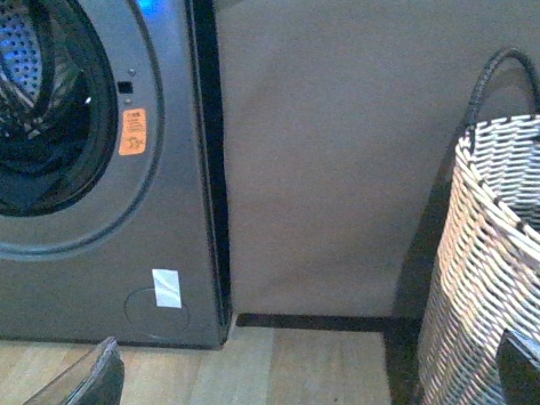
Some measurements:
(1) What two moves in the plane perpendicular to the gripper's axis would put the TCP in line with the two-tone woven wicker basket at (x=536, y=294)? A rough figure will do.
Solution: right 21 centimetres, down 15 centimetres
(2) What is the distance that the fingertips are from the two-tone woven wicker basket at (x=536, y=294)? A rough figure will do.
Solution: 33 centimetres
